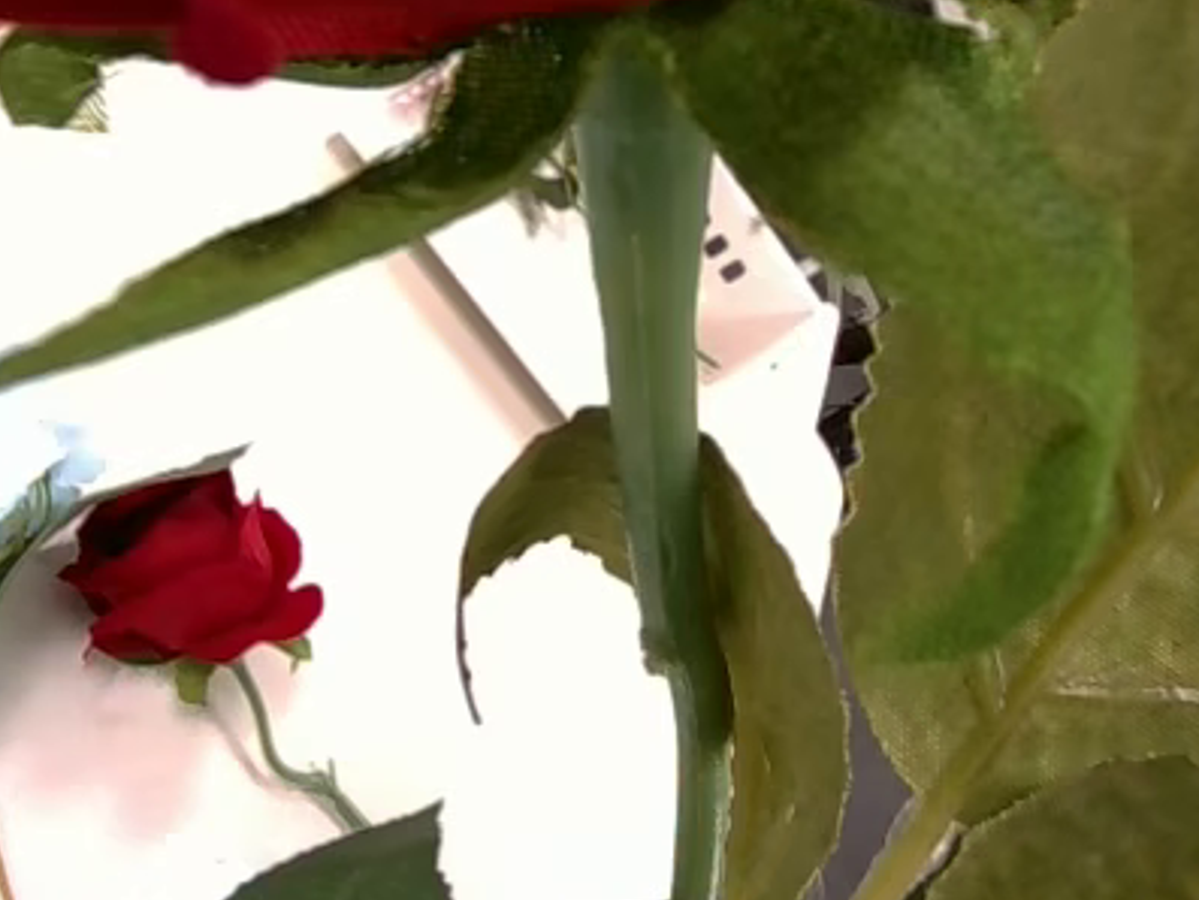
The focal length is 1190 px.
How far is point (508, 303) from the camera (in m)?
0.76
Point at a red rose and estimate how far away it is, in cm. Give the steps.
Location: (176, 569)
Endpoints: (157, 484), (218, 661)
Span in the image = √((218 − 157)² + (661 − 484)²) = 187 px
True span ≈ 6.9 cm
Distance from the camera = focal length × true span ÷ span in the image = 1190 × 6.9 ÷ 187 = 43.9 cm
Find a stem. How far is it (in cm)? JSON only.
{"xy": [321, 783], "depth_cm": 48.8}
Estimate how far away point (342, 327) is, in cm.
64.0
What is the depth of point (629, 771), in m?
0.66
